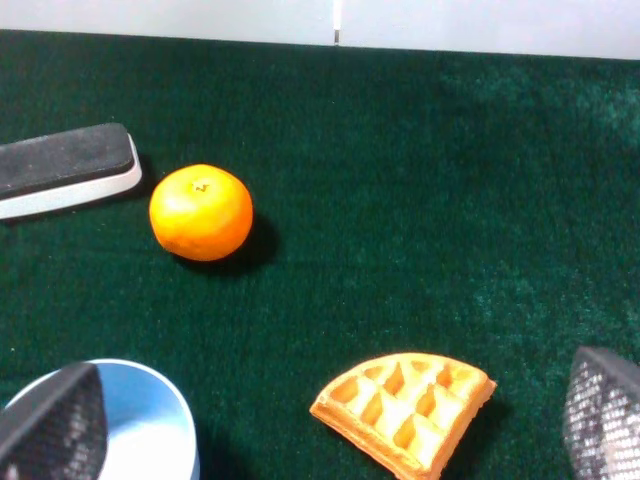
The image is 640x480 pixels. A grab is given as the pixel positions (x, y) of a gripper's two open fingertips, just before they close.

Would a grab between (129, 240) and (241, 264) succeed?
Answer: No

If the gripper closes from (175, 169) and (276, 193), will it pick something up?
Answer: No

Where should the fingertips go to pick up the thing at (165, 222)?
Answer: [[142, 230], [262, 209]]

